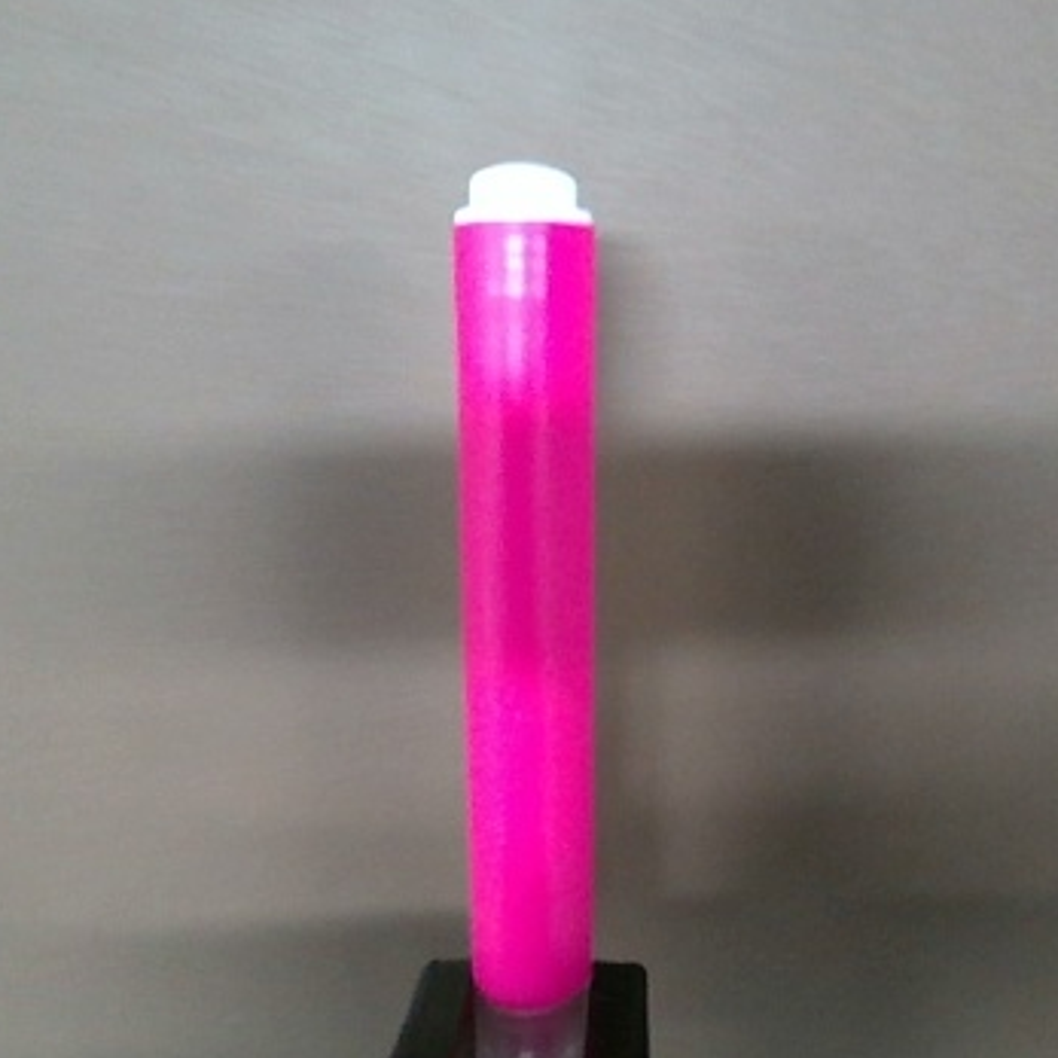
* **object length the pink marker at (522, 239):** 9.4 cm
